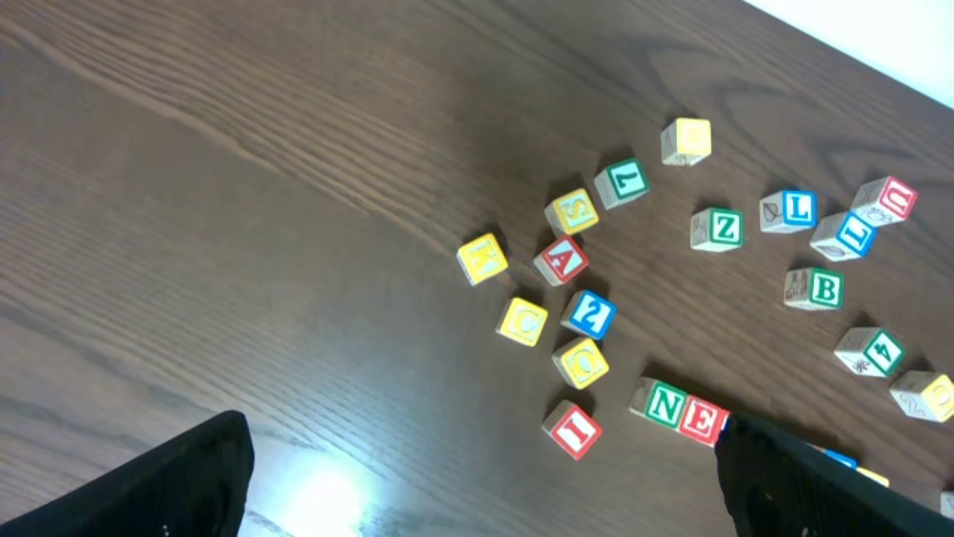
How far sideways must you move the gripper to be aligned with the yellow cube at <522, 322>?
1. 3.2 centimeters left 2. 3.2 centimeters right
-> 2
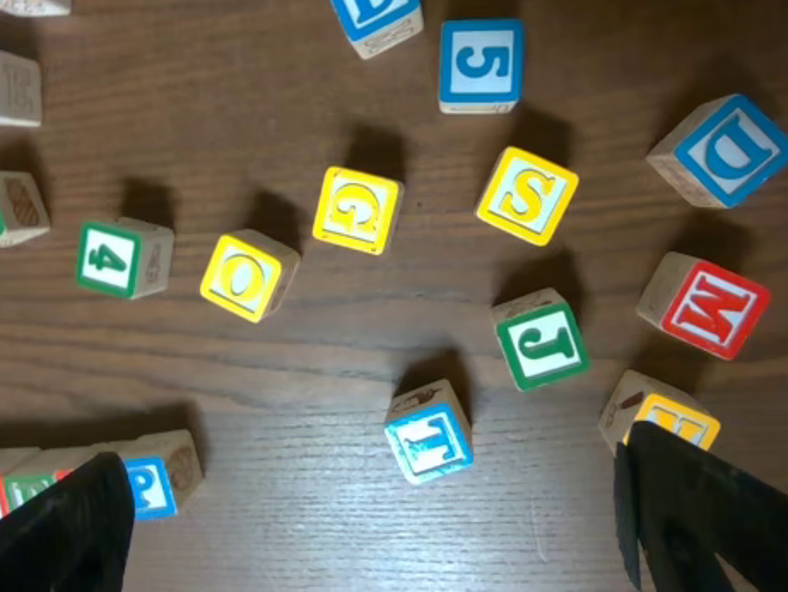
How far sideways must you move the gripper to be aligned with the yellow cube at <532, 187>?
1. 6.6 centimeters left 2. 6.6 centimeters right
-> 2
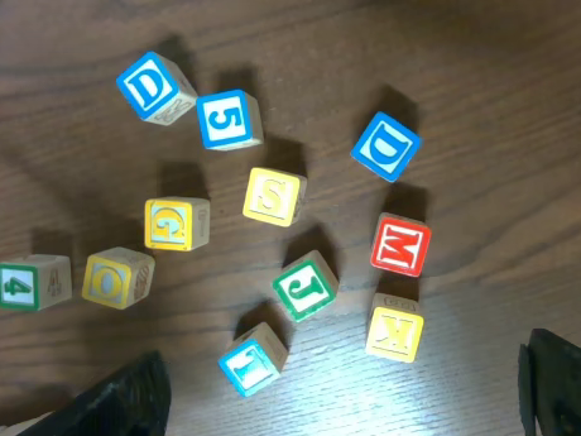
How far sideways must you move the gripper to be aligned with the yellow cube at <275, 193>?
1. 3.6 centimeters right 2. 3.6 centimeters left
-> 2
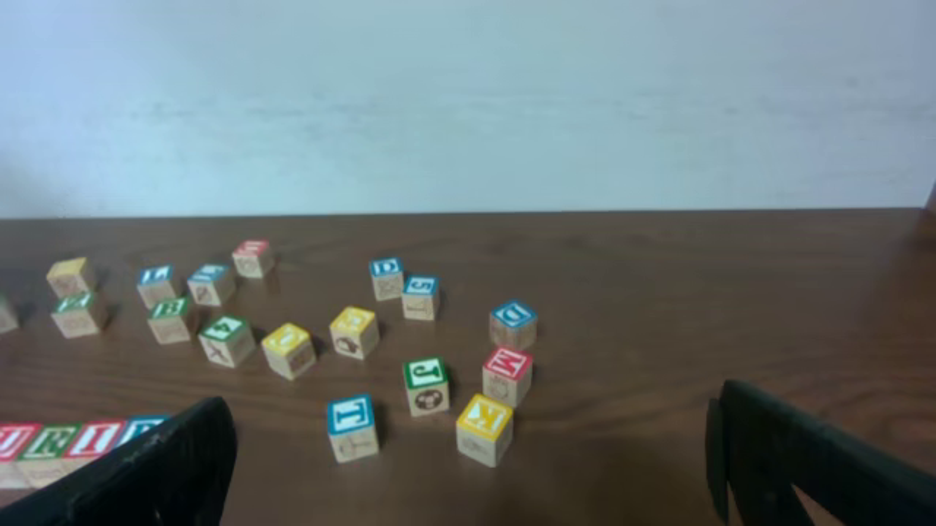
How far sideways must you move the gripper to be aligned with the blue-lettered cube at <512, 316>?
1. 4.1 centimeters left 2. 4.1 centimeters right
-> 2
